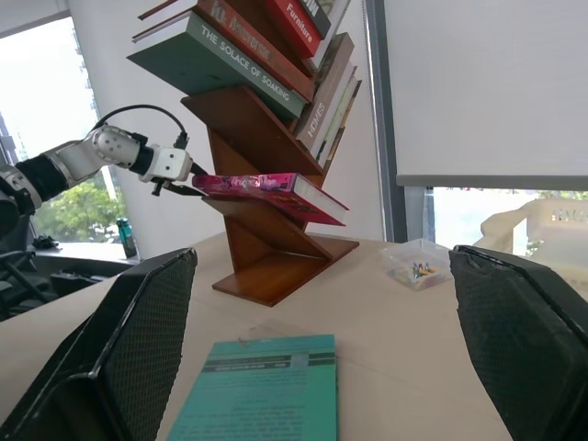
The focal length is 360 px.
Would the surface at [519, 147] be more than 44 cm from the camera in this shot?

Yes.

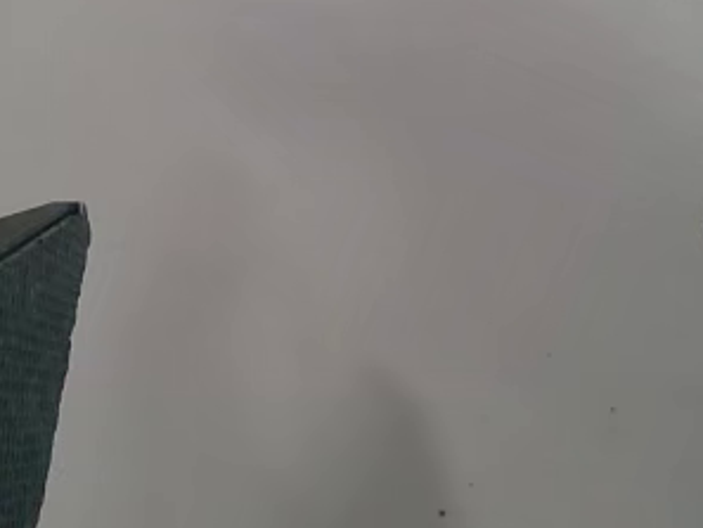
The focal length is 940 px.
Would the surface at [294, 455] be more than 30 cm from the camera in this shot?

No.

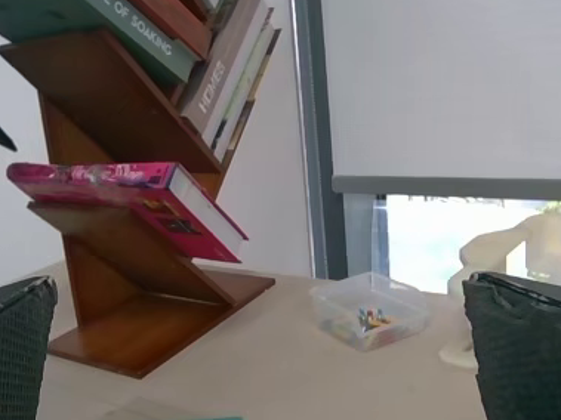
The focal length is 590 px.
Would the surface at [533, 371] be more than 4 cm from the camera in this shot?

Yes.

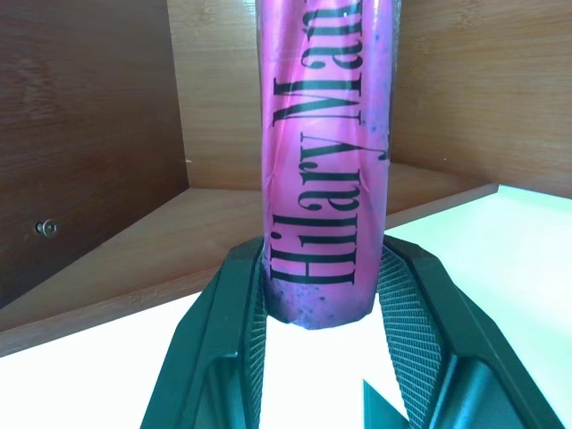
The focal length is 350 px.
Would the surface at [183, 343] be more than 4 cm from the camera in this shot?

Yes.

